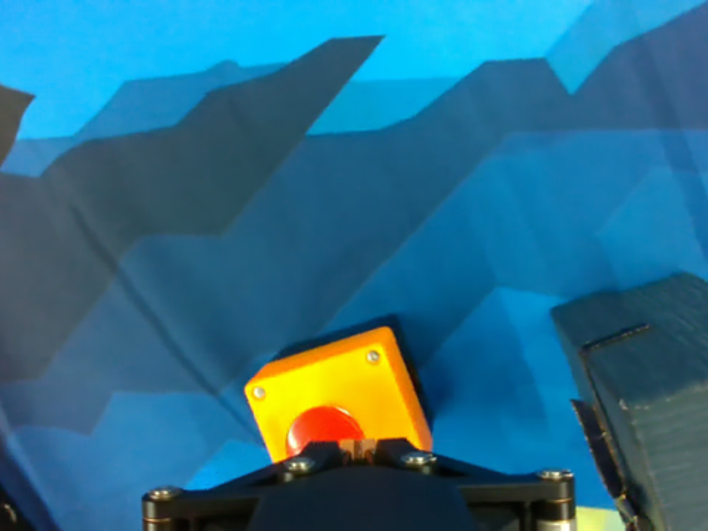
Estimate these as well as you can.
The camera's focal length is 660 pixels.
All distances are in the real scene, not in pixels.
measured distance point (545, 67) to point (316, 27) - 12.7 centimetres
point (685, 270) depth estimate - 36.1 centimetres
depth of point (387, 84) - 37.2 centimetres
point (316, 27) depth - 37.3 centimetres
